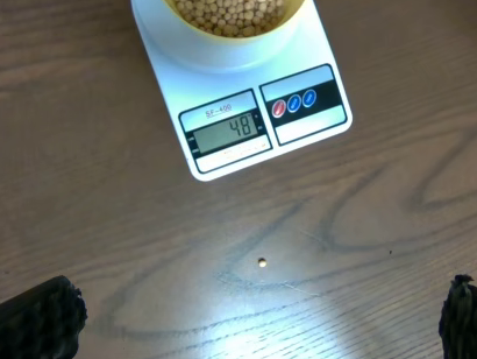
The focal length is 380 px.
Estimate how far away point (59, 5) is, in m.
0.331
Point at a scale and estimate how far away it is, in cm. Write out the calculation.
Position in the image: (256, 100)
Endpoints: (157, 77), (319, 18)
Size in pixels = √((319 − 157)² + (77 − 18)²) = 172 px
Physical size ≈ 15.1 cm
Distance = focal length × physical size ÷ size in pixels = 380 × 15.1 ÷ 172 = 33.4 cm
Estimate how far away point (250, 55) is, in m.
0.301
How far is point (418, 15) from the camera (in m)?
0.373
